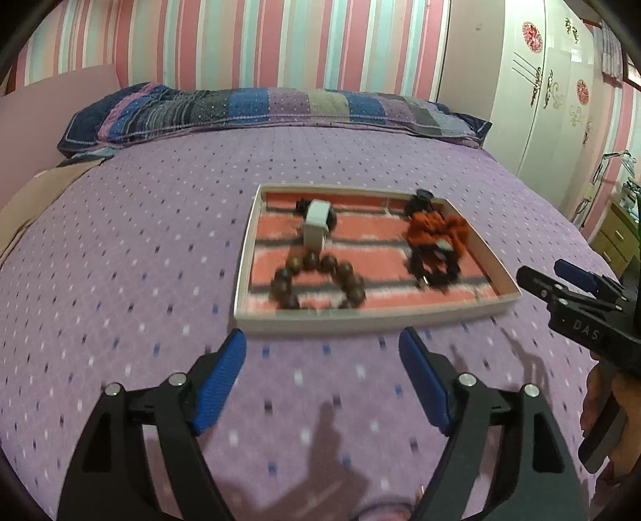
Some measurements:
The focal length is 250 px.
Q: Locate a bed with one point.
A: (140, 241)
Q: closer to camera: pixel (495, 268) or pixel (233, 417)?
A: pixel (233, 417)
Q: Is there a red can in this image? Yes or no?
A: No.
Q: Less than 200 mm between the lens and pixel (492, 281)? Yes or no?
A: No.
